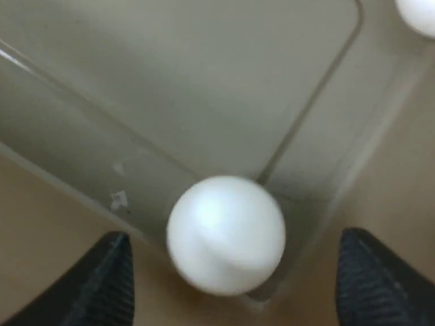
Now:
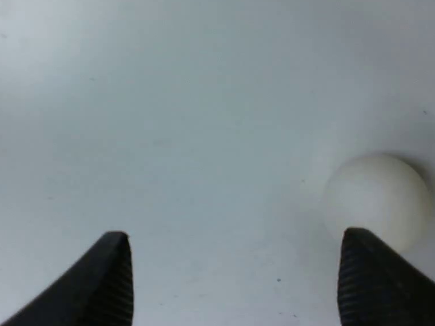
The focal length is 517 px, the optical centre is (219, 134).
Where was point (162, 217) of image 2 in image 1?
out of view
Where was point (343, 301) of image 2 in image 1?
on the gripper
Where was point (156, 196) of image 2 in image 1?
out of view
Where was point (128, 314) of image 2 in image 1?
on the gripper
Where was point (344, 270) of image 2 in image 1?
on the gripper
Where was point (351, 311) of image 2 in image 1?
on the gripper
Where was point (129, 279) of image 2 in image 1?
on the gripper
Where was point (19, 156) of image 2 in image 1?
out of view
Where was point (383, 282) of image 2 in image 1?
on the gripper
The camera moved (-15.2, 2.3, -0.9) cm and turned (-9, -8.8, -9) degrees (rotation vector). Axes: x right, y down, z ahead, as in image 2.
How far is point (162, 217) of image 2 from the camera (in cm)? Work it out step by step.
Same point in image 1: out of view, so can't triangulate
Estimated depth ≈ 22.7 cm
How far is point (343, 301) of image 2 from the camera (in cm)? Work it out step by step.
Same point in image 1: it moves with the camera, so can't triangulate
Estimated depth ≈ 11.5 cm
